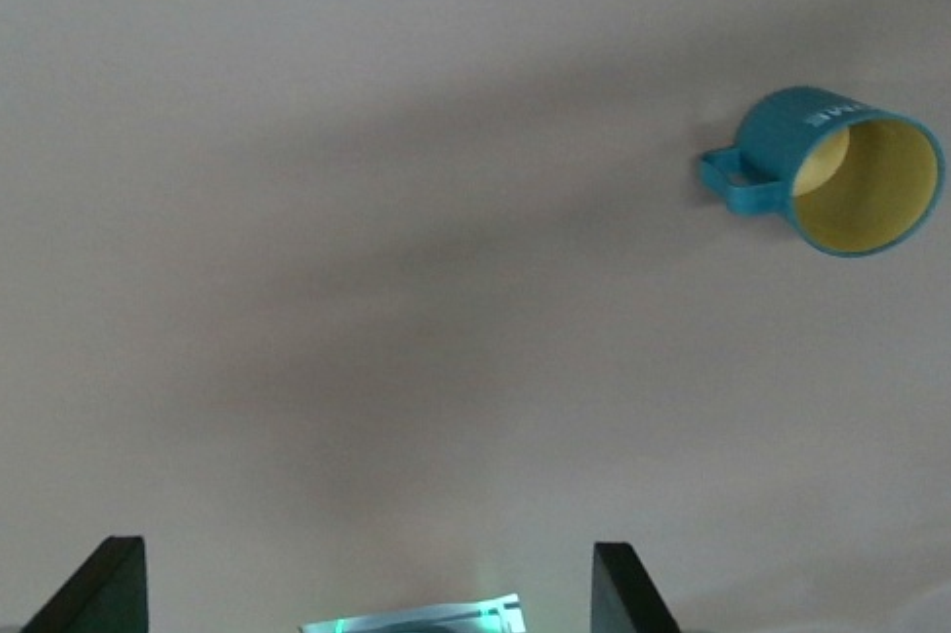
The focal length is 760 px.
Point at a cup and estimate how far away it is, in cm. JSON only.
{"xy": [850, 170], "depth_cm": 48.3}
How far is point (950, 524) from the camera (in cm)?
61.2
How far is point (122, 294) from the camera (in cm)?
54.0
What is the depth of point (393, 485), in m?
0.604
